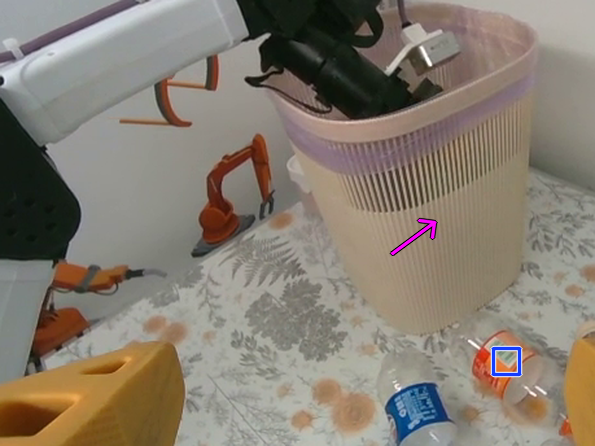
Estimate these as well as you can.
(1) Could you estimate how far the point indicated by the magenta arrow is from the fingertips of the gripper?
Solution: Approximately 40.2 centimeters
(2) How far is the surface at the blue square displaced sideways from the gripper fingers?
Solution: 12.7 centimeters right
